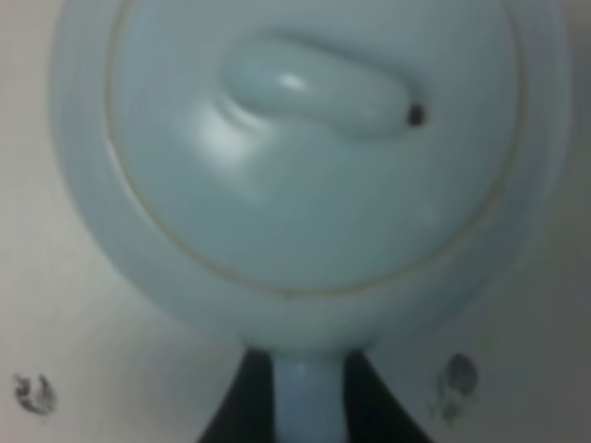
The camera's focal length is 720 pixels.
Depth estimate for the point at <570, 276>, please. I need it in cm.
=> 16.7 centimetres from the camera.
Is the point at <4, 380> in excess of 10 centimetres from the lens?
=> yes
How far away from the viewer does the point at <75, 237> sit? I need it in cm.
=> 16.5 centimetres.
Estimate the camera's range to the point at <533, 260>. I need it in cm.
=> Around 16.6 centimetres.
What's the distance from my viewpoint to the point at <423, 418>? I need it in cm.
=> The point at <423, 418> sits about 16.9 centimetres away.
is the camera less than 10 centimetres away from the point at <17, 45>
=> no
